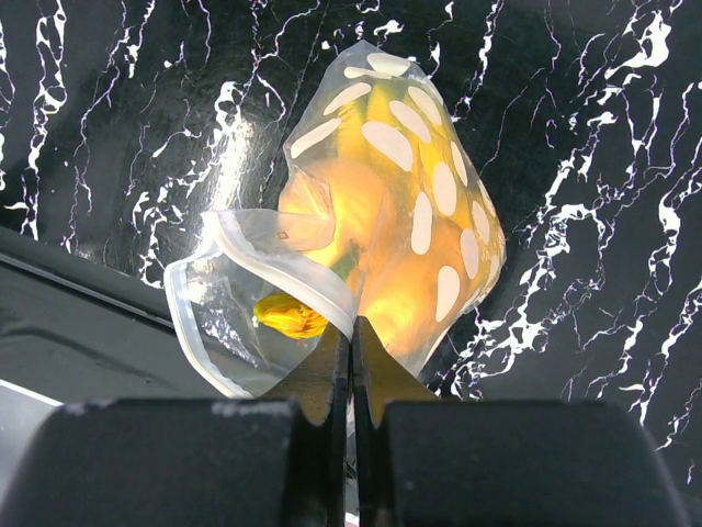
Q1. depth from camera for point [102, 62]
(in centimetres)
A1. 36 cm

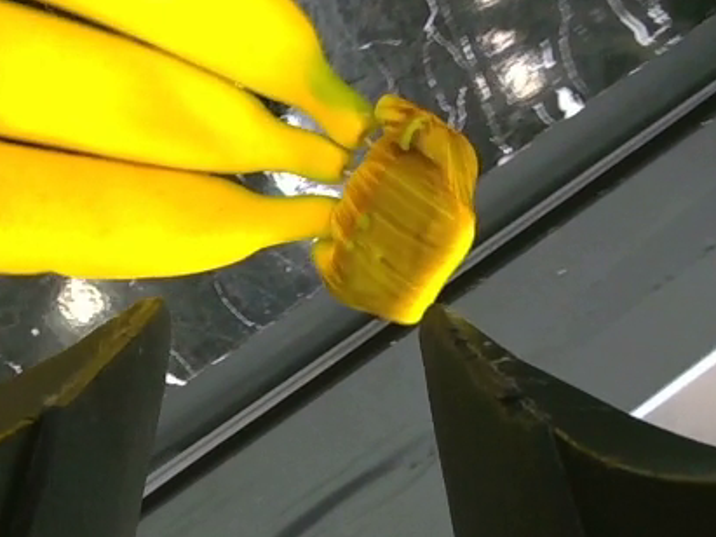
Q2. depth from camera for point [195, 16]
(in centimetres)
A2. 17 cm

